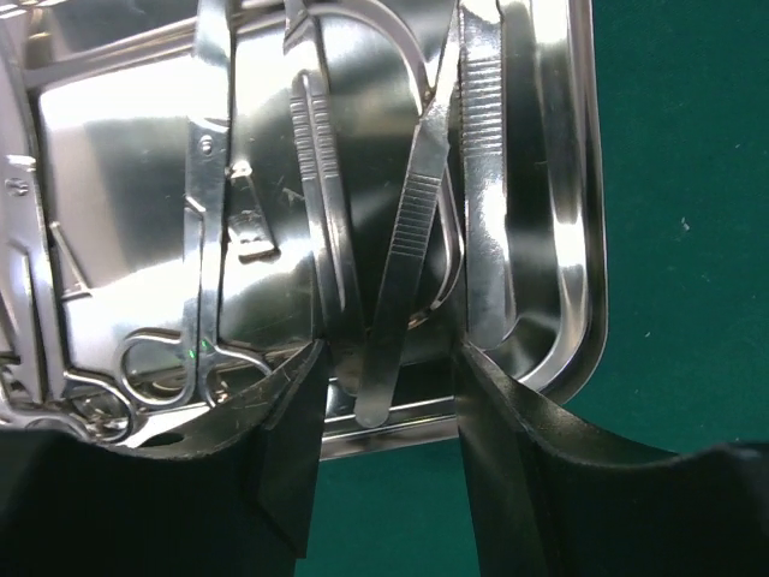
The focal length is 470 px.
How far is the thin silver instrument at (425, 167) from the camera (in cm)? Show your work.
Actual size: about 12.0 cm
Endpoints: (367, 427), (458, 26)
Size in the image = sqrt((458 - 367)^2 + (427 - 26)^2) = 411 px
Distance from the camera = focal length * actual size / size in the image = 470 * 12.0 / 411 = 13.7 cm
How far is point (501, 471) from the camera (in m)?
0.086
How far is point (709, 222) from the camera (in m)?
0.131
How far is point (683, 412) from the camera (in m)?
0.157
